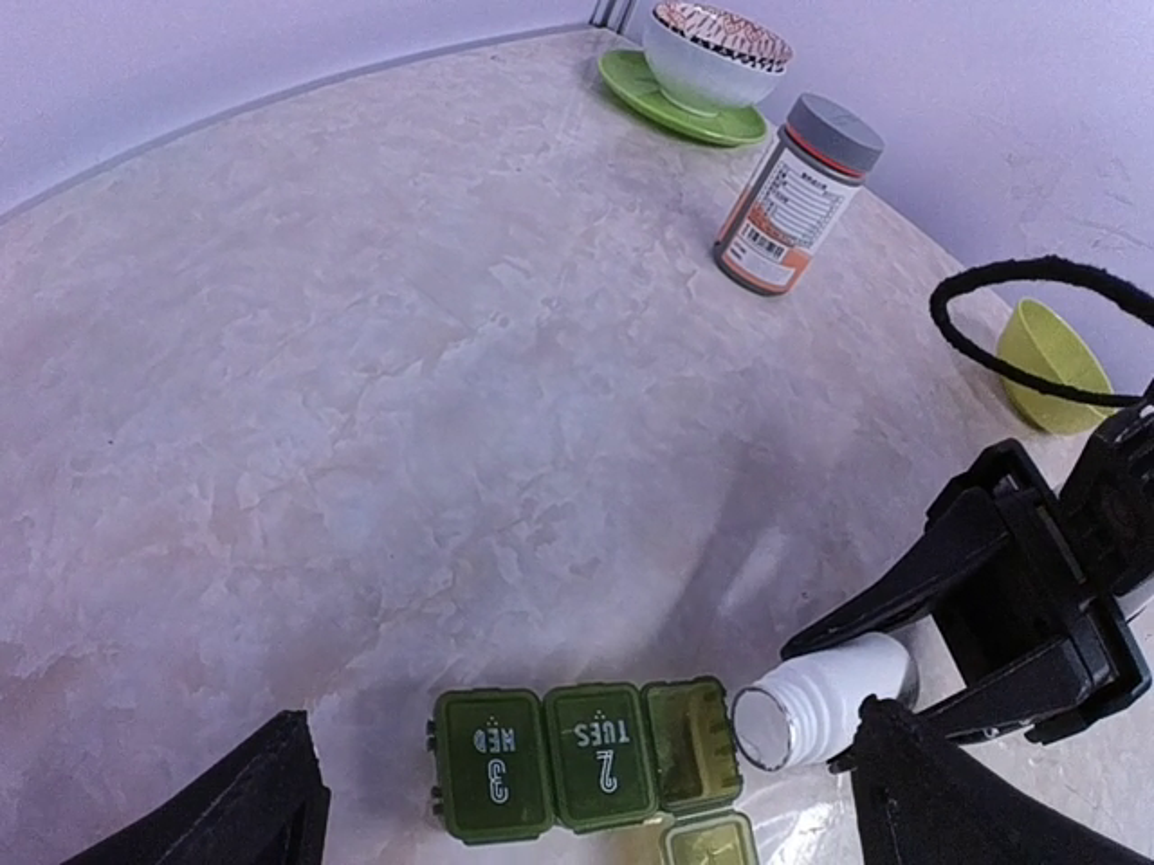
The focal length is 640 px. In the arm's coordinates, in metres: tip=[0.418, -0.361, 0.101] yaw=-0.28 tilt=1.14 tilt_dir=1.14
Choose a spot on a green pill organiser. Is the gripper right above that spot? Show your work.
Green pill organiser: at (590, 757)
Where the gripper would land: (509, 787)
Error right in the image ≈ 0.022 m
Error up in the image ≈ 0.010 m
Image right, in the arm's axes = (cos(yaw), sin(yaw)) = (cos(-0.28), sin(-0.28)) = (0.961, -0.276)
Image up, in the arm's axes = (-sin(yaw), cos(yaw)) = (0.276, 0.961)
Move = error right * image right + error up * image up = 0.022 * (0.961, -0.276) + 0.010 * (0.276, 0.961) = (0.024, 0.004) m
Target = tip + move = (0.418, -0.361) + (0.024, 0.004) = (0.442, -0.357) m
Length of the move = sqrt(0.024^2 + 0.004^2) = 0.024 m
Lined up (within 0.02 m)? 0.024 >= 0.02, so no
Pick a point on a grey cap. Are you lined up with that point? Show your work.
Grey cap: at (832, 130)
Where the gripper would land: (509, 787)
Error right in the image ≈ 0.124 m
Error up in the image ≈ 0.257 m
Image right, in the arm's axes = (cos(yaw), sin(yaw)) = (cos(-0.28), sin(-0.28)) = (0.961, -0.276)
Image up, in the arm's axes = (-sin(yaw), cos(yaw)) = (0.276, 0.961)
Move = error right * image right + error up * image up = 0.124 * (0.961, -0.276) + 0.257 * (0.276, 0.961) = (0.190, 0.213) m
Target = tip + move = (0.418, -0.361) + (0.190, 0.213) = (0.608, -0.148) m
Length of the move = sqrt(0.190^2 + 0.213^2) = 0.285 m
Lined up (within 0.02 m)? 0.285 >= 0.02, so no
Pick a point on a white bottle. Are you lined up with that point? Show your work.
White bottle: at (796, 719)
Where the gripper would land: (509, 787)
Error right in the image ≈ 0.071 m
Error up in the image ≈ 0.014 m
Image right, in the arm's axes = (cos(yaw), sin(yaw)) = (cos(-0.28), sin(-0.28)) = (0.961, -0.276)
Image up, in the arm's axes = (-sin(yaw), cos(yaw)) = (0.276, 0.961)
Move = error right * image right + error up * image up = 0.071 * (0.961, -0.276) + 0.014 * (0.276, 0.961) = (0.072, -0.006) m
Target = tip + move = (0.418, -0.361) + (0.072, -0.006) = (0.490, -0.367) m
Length of the move = sqrt(0.072^2 + (-0.006)^2) = 0.072 m
Lined up (within 0.02 m)? 0.072 >= 0.02, so no
